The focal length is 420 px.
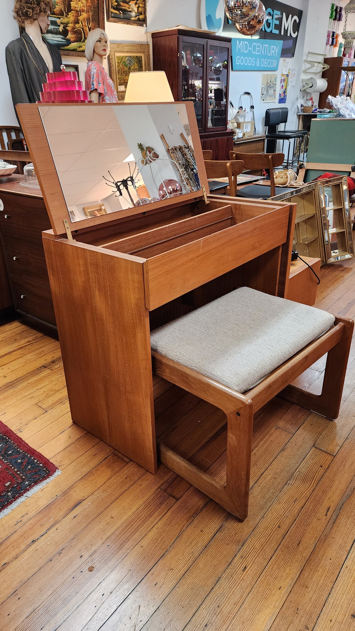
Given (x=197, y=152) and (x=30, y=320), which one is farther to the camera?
(x=30, y=320)

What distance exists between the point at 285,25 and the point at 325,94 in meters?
2.06

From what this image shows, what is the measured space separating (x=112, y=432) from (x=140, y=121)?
1.13 metres

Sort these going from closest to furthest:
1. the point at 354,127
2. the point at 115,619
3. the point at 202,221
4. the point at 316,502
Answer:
the point at 115,619, the point at 316,502, the point at 202,221, the point at 354,127

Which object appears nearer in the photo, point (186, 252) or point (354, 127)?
point (186, 252)

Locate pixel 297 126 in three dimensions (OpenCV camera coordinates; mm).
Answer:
(2212, -3467, 7637)

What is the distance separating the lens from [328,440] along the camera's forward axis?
156 cm

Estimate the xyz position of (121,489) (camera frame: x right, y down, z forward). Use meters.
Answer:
(-0.18, 0.57, 1.36)

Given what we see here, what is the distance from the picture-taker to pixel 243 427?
1.09 metres

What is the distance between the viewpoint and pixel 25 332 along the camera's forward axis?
7.75 ft

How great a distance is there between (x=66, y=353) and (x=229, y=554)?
83cm

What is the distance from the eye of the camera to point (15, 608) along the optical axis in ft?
3.41

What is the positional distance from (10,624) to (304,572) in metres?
0.75

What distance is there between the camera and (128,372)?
1.28m

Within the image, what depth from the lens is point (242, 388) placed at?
3.67ft

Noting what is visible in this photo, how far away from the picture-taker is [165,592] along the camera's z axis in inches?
42.0

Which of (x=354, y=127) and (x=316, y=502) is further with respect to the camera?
(x=354, y=127)

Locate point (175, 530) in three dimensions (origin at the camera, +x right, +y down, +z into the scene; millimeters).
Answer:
(-7, 635, 1229)

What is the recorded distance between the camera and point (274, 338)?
130cm

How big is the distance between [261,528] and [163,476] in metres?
0.36

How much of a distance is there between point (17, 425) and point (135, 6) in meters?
3.90

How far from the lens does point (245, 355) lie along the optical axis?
3.96 ft

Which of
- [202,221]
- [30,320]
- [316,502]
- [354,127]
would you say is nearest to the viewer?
[316,502]
